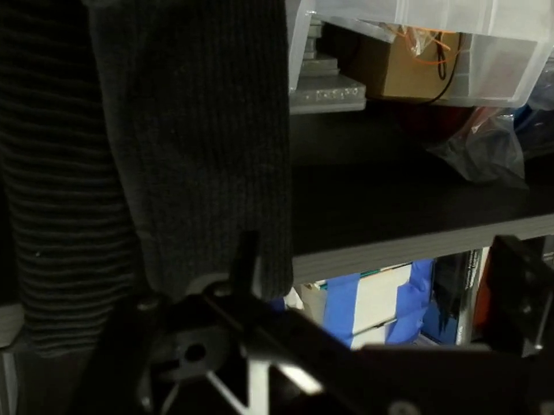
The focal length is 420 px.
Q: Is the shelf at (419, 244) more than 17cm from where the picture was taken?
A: Yes.
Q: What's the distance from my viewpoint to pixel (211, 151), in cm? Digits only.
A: 22.6
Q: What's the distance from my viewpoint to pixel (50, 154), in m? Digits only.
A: 0.204
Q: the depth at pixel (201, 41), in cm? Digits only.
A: 19.8
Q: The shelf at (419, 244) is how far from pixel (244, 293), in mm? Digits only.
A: 282
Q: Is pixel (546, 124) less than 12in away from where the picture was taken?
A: No.
